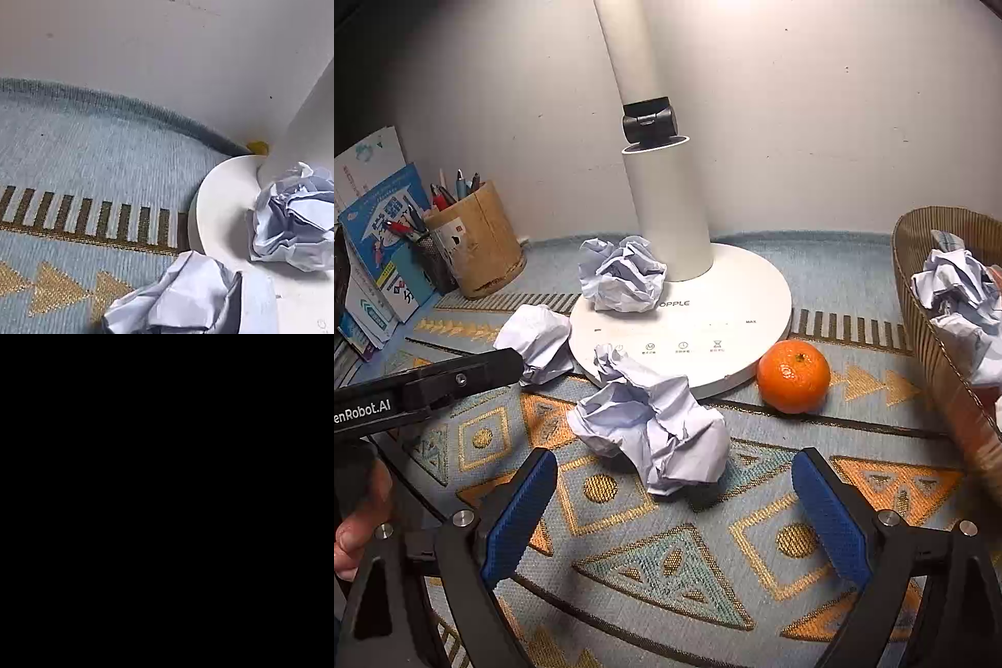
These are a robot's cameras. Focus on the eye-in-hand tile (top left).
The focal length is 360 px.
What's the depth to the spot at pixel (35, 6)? 20.5 centimetres
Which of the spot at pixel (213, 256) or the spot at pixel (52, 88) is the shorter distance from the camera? the spot at pixel (213, 256)
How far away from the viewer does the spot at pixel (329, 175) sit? 16.4 centimetres
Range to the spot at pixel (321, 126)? 17.5 centimetres
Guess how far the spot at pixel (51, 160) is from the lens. 20.4 centimetres
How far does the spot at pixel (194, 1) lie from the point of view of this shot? 20.9 centimetres
